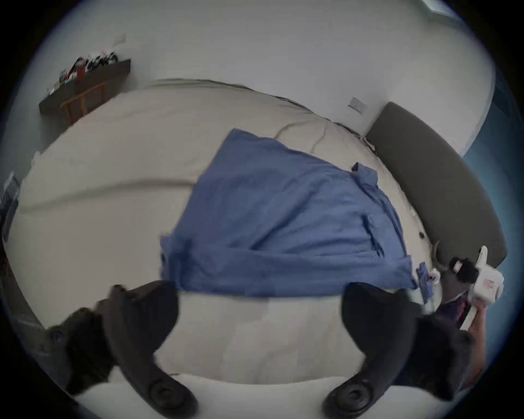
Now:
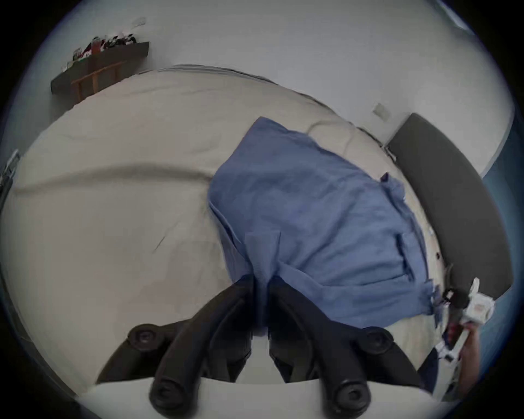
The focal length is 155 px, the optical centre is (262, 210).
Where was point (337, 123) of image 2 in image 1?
[311, 122]
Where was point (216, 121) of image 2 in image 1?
[195, 136]
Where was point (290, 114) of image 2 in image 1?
[263, 120]
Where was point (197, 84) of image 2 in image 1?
[177, 98]
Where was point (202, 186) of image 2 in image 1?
[186, 192]
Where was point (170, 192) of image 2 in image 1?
[163, 198]
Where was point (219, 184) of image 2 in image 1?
[199, 189]
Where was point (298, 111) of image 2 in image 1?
[271, 115]
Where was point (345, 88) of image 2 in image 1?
[318, 87]
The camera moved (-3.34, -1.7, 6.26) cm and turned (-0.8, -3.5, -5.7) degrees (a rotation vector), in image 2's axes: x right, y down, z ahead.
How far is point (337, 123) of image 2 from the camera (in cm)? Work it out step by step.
In image 1: (311, 122)
Lens distortion: too large to triangulate
Estimated depth ≈ 78.8 cm
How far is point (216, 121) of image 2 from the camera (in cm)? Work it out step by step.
In image 1: (195, 136)
Lens distortion: too large to triangulate
Estimated depth ≈ 33.8 cm
